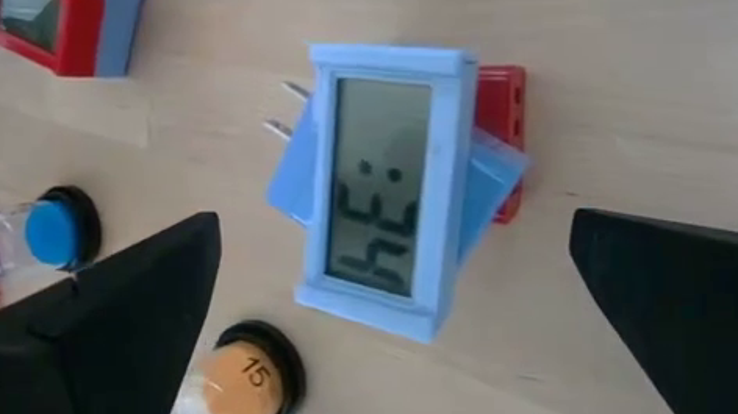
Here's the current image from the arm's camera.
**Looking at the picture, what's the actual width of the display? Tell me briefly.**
0.020 m, roughly.

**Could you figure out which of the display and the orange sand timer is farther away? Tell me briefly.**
The orange sand timer, I'd say.

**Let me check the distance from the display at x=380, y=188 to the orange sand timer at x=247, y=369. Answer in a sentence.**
My estimate is 0.125 m.

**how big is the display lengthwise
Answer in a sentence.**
I'd guess 0.046 m.

